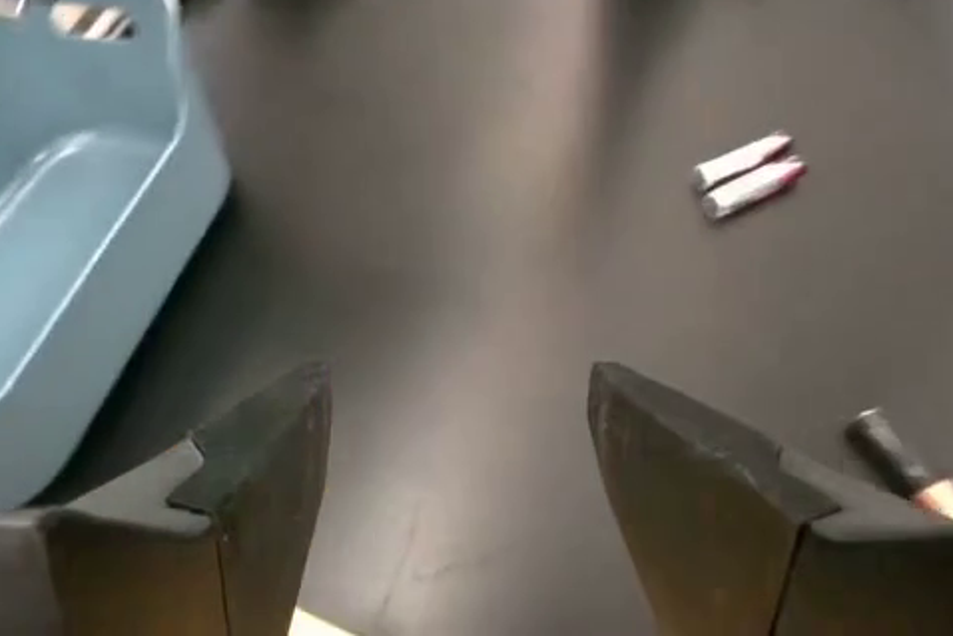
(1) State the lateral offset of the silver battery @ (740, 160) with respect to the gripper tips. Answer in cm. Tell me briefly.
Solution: 17.2 cm to the right or so.
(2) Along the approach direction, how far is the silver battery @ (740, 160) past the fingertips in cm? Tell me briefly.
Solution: About 25.2 cm, forward only.
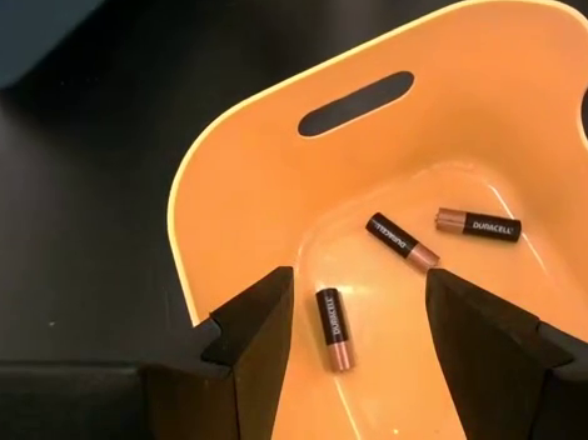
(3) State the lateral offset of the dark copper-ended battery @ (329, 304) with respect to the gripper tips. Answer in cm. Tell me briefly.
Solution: 0.7 cm to the left or so.
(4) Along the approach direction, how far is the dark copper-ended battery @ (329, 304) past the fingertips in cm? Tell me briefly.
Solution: About 12.3 cm, forward only.
